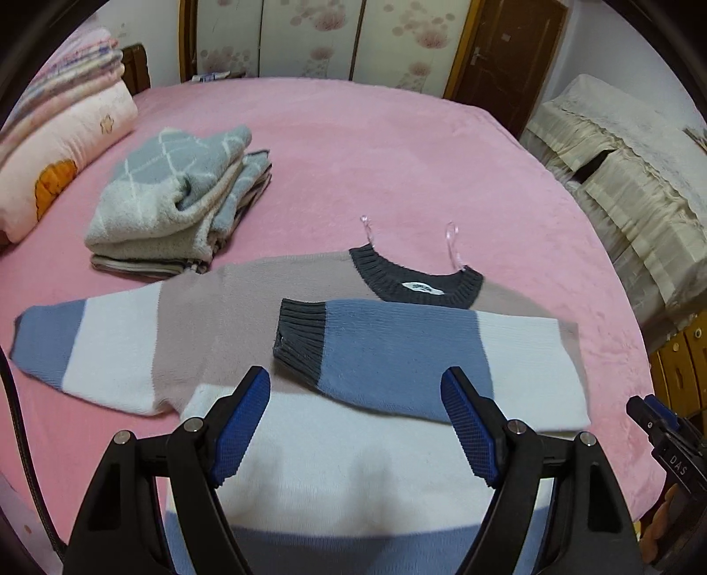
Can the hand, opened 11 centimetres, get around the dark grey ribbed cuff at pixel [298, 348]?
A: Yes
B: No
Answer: A
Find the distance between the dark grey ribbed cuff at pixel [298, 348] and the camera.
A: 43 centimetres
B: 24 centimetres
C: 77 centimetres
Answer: B
